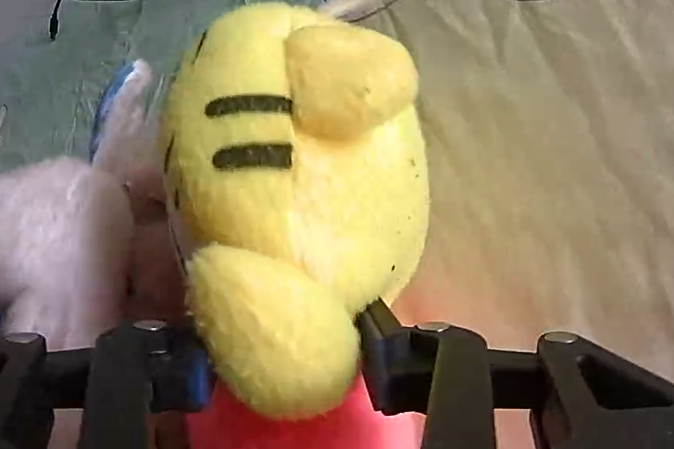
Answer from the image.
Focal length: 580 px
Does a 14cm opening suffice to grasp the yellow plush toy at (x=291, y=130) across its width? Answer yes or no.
Yes
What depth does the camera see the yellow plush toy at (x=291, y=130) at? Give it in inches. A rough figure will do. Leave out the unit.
5
